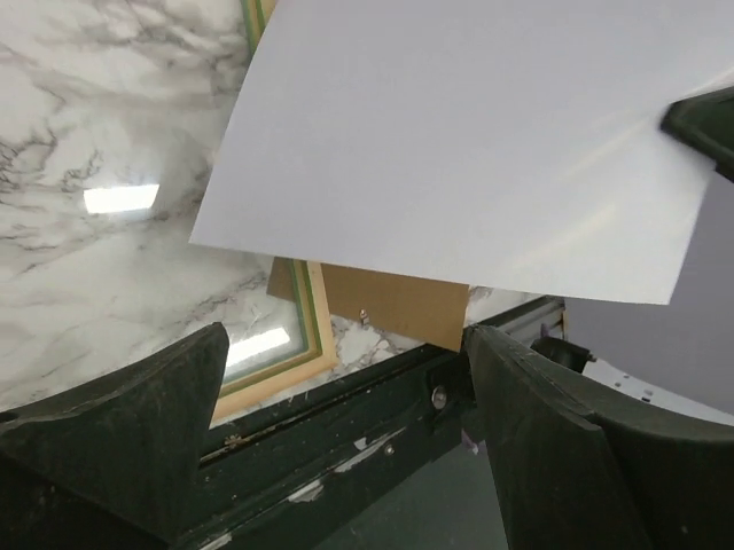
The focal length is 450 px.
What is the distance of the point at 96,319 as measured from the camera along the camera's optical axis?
0.995 feet

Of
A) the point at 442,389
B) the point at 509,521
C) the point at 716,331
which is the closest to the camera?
the point at 509,521

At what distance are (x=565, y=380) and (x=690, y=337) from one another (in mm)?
741

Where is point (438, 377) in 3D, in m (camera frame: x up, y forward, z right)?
(-0.121, 0.560, 0.086)

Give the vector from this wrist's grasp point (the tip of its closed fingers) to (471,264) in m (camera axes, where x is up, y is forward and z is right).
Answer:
(0.027, 0.088, 0.060)

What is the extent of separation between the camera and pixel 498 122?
0.232m

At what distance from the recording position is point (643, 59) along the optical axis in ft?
0.731

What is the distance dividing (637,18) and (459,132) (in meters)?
0.102

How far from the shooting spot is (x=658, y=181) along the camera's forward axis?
0.759 ft

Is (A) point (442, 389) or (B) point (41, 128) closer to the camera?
(B) point (41, 128)

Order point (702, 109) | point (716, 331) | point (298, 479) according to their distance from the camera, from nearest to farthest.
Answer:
1. point (702, 109)
2. point (298, 479)
3. point (716, 331)

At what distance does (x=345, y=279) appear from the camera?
45.7 centimetres

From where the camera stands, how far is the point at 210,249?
0.361 meters

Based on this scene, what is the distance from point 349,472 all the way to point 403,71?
0.381 meters

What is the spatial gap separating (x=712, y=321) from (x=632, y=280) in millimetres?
556

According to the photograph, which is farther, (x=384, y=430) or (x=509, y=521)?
(x=384, y=430)

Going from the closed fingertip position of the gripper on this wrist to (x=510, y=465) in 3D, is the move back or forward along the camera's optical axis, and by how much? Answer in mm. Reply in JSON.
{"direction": "back", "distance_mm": 41}

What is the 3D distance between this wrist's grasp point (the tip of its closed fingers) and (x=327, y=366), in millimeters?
276

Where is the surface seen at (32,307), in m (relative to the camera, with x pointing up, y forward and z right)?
(-0.017, 0.279, -0.212)

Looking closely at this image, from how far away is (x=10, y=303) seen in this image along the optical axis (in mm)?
271

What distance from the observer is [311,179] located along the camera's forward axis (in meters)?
0.257

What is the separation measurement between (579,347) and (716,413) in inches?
5.41

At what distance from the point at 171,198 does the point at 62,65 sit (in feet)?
0.345

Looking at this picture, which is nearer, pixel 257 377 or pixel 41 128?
pixel 41 128

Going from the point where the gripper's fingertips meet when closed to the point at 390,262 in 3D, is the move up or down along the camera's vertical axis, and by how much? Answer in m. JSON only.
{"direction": "up", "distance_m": 0.028}

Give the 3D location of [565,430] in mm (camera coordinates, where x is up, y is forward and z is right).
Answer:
(-26, 79, 35)

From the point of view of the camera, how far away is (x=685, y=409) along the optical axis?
1.427 feet
